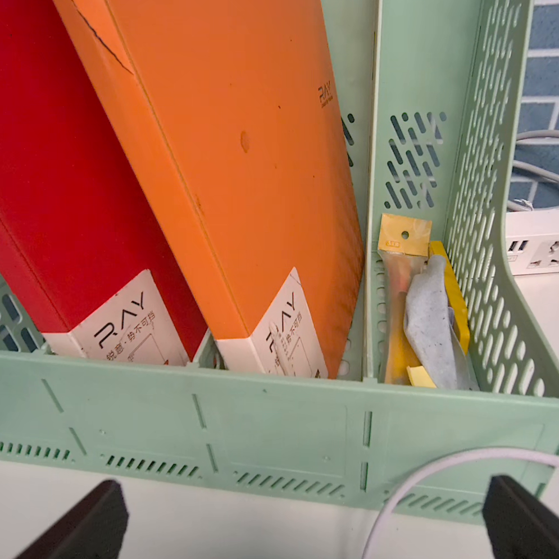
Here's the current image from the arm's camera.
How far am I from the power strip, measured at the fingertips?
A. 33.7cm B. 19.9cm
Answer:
A
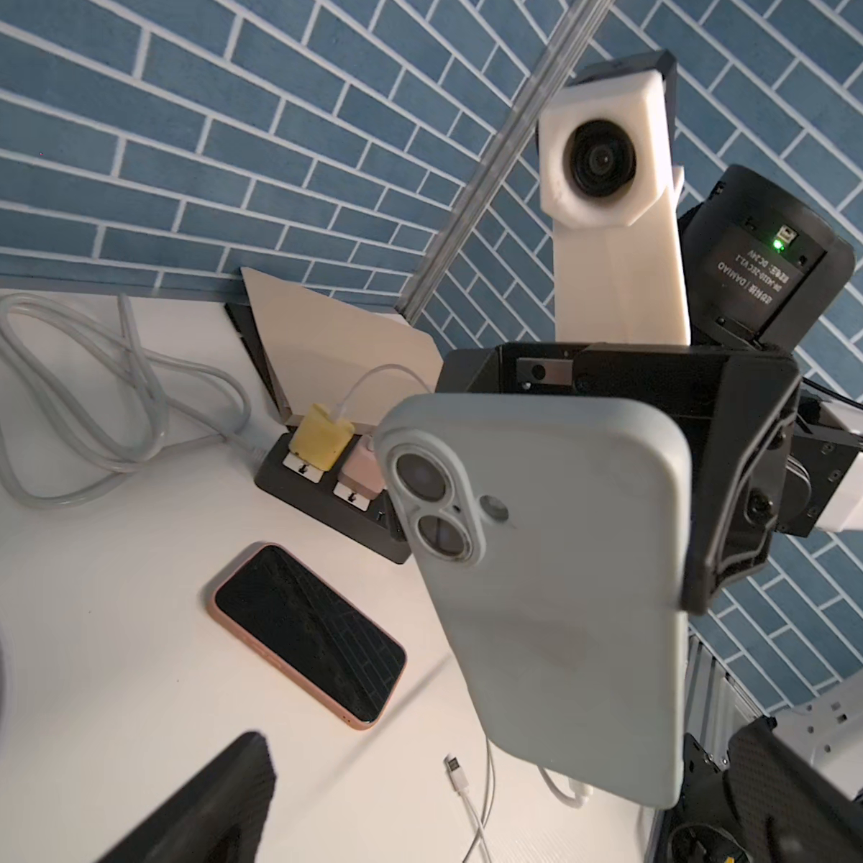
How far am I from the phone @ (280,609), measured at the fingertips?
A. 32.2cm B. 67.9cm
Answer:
A
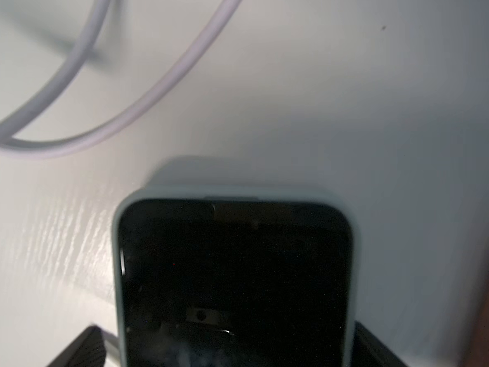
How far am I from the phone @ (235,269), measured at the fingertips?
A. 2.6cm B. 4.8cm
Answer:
A
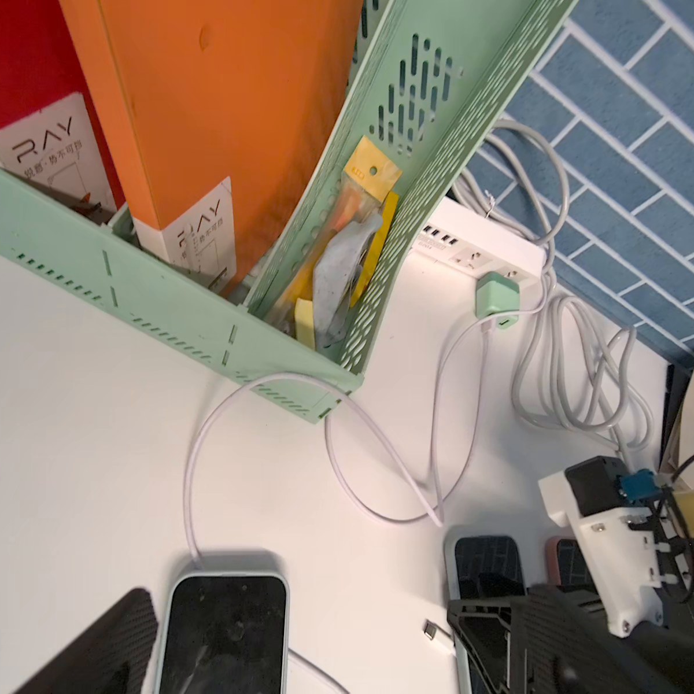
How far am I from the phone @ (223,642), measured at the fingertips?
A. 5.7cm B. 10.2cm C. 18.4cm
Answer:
C
